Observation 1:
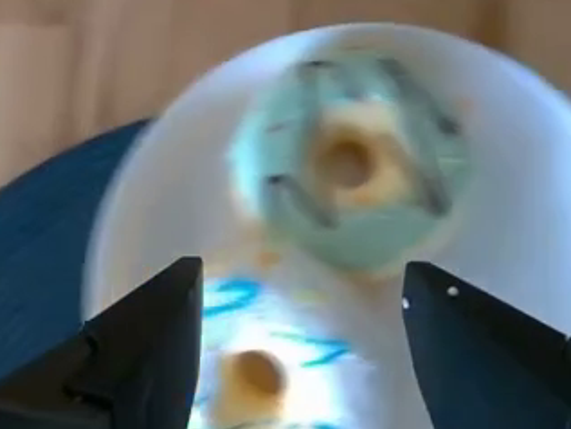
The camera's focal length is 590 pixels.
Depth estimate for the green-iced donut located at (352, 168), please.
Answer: 21 cm
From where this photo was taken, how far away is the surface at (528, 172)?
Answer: 23 cm
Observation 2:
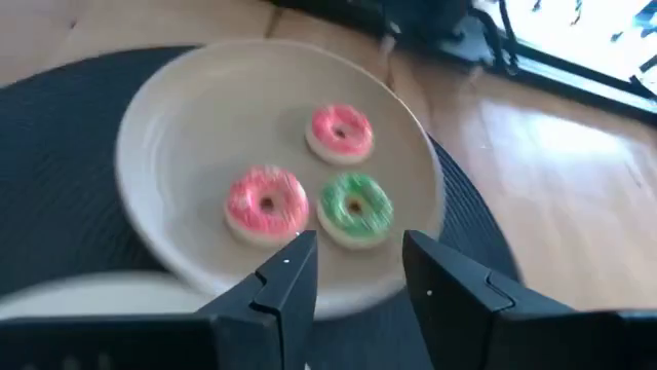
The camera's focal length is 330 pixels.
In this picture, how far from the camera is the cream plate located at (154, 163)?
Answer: 18 cm
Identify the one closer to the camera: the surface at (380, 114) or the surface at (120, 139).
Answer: The surface at (120, 139)
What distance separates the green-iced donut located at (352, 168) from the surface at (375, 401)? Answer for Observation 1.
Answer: 8 cm
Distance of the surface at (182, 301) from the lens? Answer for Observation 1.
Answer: 9 cm
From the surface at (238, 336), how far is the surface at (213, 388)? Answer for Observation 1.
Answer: 2 cm
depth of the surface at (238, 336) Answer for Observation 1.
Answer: 18 cm
